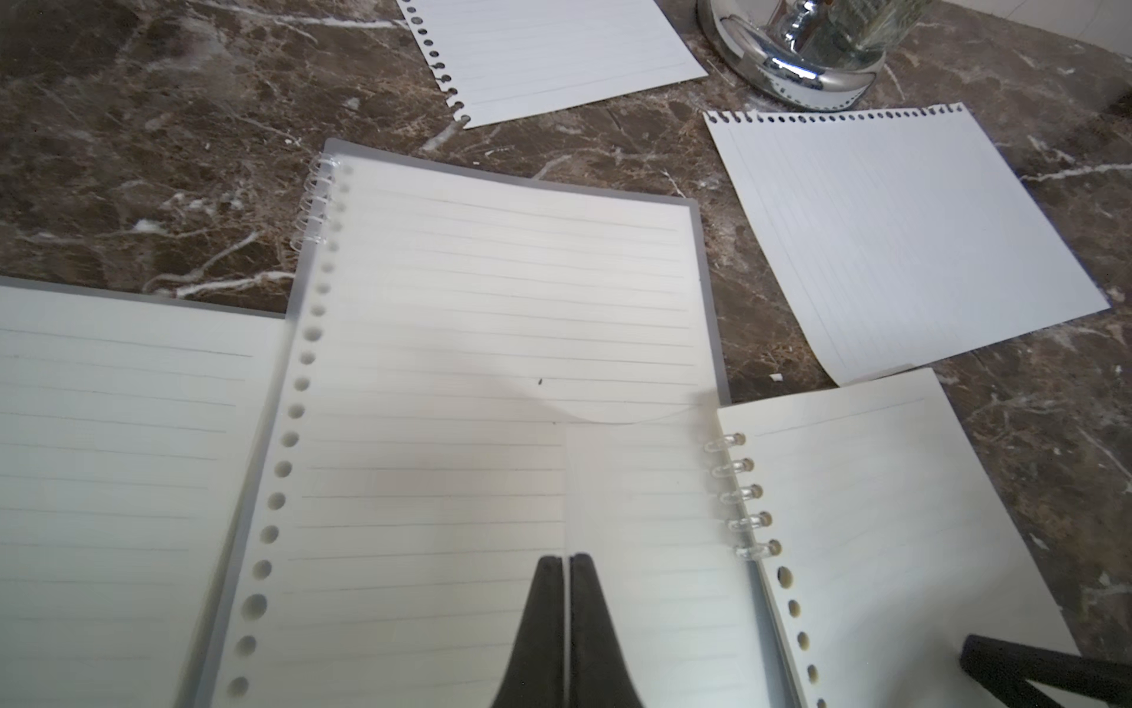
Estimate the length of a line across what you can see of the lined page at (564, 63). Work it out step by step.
Physical size ≈ 17.9 cm
Edges: (428, 63), (697, 63)
Size in the image = 697 - 428 = 269 px
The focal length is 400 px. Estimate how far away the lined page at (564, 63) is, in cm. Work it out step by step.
Distance = focal length · physical size / size in the image = 400 · 17.9 / 269 = 26.6 cm
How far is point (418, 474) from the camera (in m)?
0.15
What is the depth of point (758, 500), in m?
0.17
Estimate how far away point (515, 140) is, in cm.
21.9
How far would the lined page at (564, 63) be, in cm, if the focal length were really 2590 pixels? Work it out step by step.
Distance = focal length · physical size / size in the image = 2590 · 17.9 / 269 = 172.3 cm
